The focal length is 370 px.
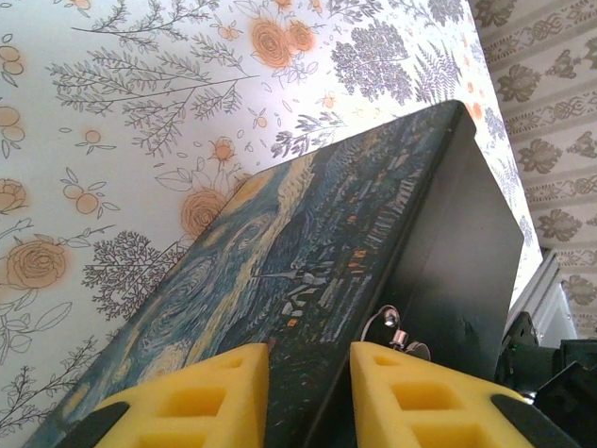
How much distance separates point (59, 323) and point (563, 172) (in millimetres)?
781

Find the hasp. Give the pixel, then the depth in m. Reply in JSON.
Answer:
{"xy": [388, 323], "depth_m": 0.101}

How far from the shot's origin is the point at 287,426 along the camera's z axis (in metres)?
0.085

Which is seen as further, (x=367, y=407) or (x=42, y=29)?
(x=42, y=29)

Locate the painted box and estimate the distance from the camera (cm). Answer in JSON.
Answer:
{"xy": [280, 253], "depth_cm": 15.2}

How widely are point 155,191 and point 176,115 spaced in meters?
0.060

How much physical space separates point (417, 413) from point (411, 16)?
0.553m

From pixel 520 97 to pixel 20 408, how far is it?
80.1cm

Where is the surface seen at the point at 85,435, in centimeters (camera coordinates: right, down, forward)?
(-3.2, 3.2, 5.5)

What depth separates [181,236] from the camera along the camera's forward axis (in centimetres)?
25.6

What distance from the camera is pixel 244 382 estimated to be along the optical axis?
0.071 metres

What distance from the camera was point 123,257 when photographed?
23.0 centimetres

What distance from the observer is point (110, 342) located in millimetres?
219

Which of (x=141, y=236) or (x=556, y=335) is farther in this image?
(x=556, y=335)

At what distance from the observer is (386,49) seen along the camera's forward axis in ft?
1.459

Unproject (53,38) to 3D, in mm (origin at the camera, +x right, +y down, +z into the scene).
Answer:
(-149, -113, 222)

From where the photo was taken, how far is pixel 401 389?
0.070 meters

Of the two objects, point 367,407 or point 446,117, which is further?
point 446,117

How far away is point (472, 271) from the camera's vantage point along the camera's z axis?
0.464 feet
